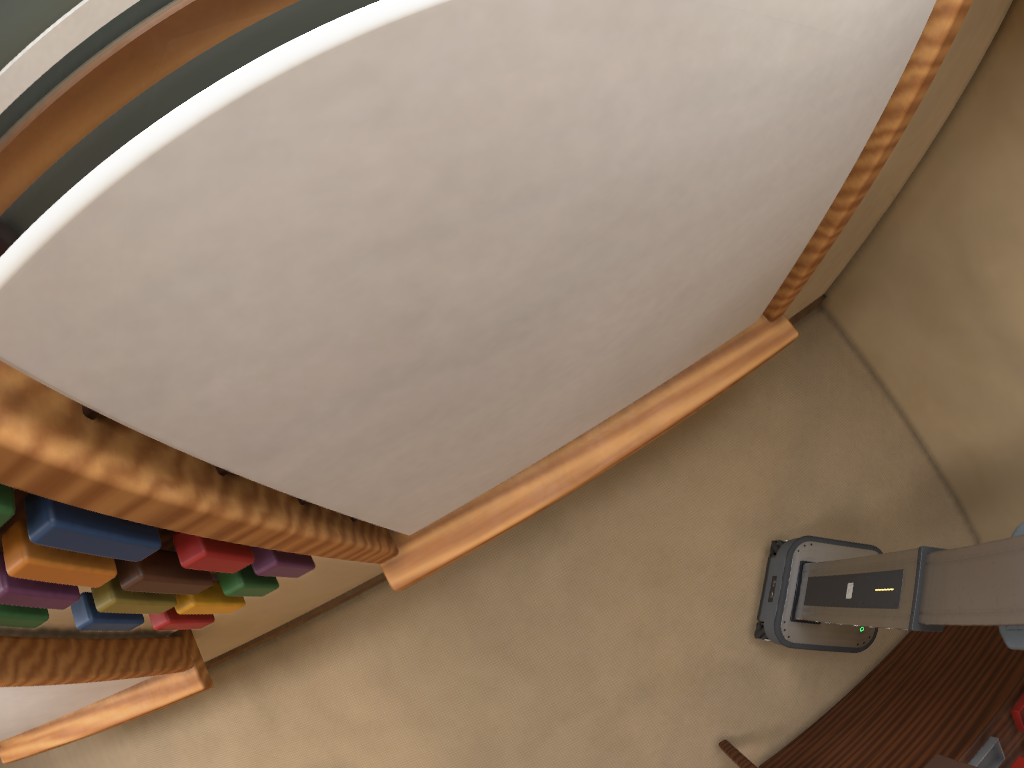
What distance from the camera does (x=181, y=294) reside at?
26.1cm

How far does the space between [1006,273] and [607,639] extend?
1.97 meters

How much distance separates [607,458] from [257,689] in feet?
6.07

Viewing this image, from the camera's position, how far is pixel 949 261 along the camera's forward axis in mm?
1327

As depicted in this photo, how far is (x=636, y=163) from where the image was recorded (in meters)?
0.40

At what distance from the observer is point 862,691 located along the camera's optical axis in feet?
4.69

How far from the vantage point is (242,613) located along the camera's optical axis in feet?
4.33

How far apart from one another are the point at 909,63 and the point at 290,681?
2626 millimetres

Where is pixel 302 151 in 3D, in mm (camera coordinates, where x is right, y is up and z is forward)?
(-112, 124, 236)

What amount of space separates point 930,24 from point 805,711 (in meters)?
2.21

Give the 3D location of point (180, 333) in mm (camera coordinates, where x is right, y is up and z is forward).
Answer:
(-218, 33, 284)

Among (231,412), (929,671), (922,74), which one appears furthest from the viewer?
(929,671)

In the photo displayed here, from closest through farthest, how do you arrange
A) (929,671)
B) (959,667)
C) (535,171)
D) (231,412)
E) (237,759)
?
(535,171) → (231,412) → (959,667) → (929,671) → (237,759)

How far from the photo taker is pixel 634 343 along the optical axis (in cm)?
79.6

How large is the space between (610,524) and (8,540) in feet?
6.08

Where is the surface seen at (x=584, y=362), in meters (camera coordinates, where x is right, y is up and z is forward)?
(0.107, 0.032, 0.743)

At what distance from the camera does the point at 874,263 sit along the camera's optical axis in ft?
5.58

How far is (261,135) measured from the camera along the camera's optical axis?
0.21 metres

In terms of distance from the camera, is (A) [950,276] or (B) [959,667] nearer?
(B) [959,667]

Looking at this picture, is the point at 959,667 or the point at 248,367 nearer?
the point at 248,367

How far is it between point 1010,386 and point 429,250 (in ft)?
6.97

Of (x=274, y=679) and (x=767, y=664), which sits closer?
(x=767, y=664)

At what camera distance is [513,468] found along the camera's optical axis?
105.0 cm
